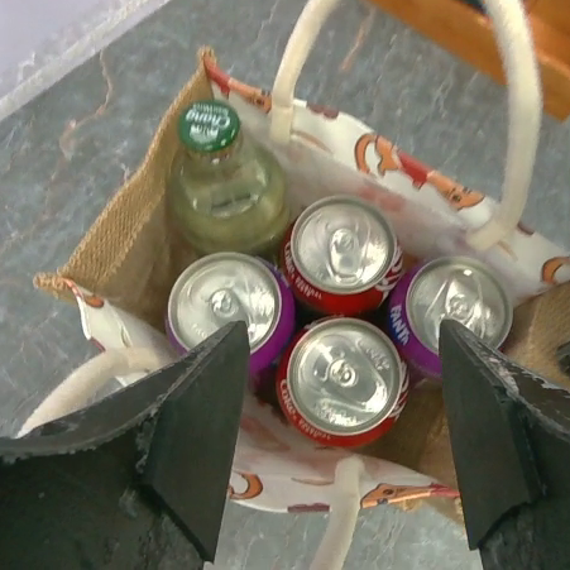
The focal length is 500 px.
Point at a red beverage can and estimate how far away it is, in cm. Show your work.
Position in the image: (343, 379)
Opposite edges: (290, 346), (395, 419)
Size in pixels = √((395 − 290)² + (419 − 346)²) = 128 px
True size ≈ 5.9 cm
Depth = focal length × true size / size in pixels = 500 × 5.9 / 128 = 23.0 cm
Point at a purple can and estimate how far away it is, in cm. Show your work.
Position in the image: (228, 286)
Opposite edges: (176, 283), (289, 340)
Size in pixels = √((289 − 176)² + (340 − 283)²) = 127 px
True size ≈ 6.2 cm
Depth = focal length × true size / size in pixels = 500 × 6.2 / 127 = 24.4 cm
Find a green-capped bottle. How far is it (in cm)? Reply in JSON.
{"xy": [228, 178], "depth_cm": 23.5}
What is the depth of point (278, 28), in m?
0.44
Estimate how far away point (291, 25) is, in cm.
44.5
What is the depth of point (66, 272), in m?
0.20
